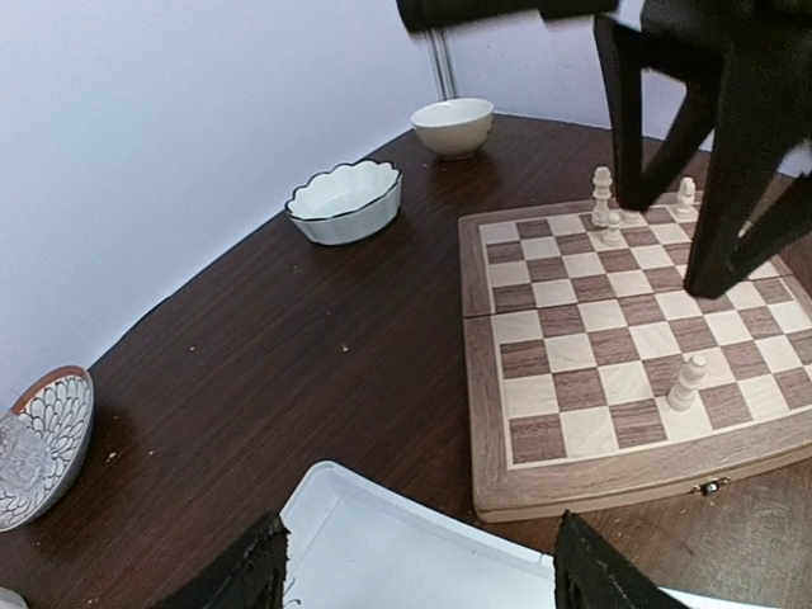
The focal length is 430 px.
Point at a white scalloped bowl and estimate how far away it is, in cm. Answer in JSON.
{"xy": [334, 222], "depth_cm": 43.2}
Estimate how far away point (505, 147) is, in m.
0.570
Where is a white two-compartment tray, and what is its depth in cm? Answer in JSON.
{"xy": [371, 548], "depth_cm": 22.4}
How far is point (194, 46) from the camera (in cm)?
41.9
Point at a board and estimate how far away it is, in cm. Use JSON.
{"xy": [581, 326], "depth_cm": 28.0}
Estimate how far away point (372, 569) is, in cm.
21.5
